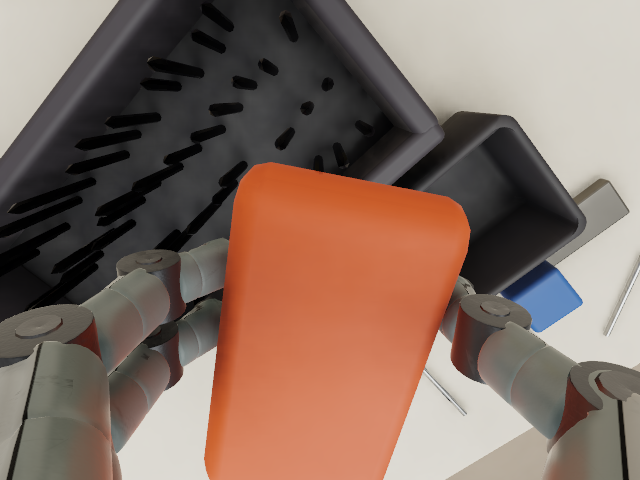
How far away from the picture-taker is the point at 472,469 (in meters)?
1.553

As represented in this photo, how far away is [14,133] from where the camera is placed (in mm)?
345

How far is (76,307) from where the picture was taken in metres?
0.076

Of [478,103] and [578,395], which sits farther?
[478,103]

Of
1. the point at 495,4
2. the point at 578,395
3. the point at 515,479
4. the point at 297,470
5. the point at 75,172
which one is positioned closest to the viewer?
the point at 578,395

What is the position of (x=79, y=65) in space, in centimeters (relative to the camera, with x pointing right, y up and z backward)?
(-14.9, 10.8, -22.8)

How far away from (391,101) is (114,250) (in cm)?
28.7

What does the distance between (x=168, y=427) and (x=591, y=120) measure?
0.587 meters

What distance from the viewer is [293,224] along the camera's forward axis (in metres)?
0.094

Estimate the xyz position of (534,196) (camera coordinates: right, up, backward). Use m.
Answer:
(0.190, 0.039, -0.327)

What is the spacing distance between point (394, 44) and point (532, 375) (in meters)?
0.310

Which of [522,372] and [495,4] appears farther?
[495,4]

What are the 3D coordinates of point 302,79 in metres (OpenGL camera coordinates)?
(-0.014, 0.131, -0.300)

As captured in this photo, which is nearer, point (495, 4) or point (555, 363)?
point (555, 363)

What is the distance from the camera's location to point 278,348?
10.7cm

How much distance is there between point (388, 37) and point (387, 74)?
114 millimetres

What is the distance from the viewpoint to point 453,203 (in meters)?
0.102

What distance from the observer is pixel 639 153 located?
0.354 metres

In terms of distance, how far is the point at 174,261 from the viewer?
0.330 feet

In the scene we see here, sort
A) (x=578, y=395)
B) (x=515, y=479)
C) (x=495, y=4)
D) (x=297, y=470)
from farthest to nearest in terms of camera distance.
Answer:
(x=515, y=479)
(x=495, y=4)
(x=297, y=470)
(x=578, y=395)

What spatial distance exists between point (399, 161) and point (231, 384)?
0.613 ft

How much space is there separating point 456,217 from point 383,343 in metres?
0.041

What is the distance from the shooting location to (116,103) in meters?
0.282
